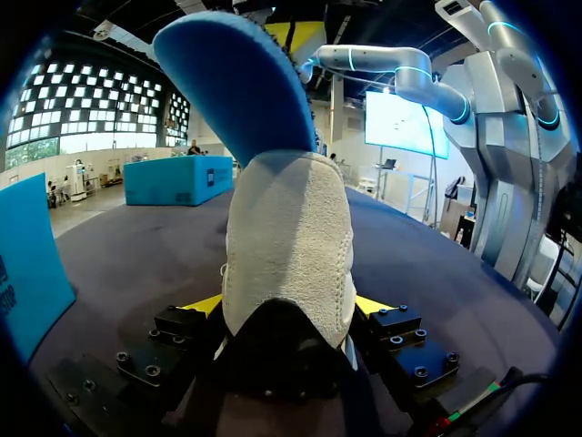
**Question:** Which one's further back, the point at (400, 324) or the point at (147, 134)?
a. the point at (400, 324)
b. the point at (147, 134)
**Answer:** b

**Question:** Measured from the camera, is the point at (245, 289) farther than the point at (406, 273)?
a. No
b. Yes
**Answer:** a

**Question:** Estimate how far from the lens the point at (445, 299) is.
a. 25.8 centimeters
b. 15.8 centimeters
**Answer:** b

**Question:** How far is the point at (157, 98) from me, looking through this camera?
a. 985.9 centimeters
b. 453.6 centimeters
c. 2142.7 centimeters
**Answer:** b

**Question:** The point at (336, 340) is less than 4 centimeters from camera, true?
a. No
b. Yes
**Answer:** a

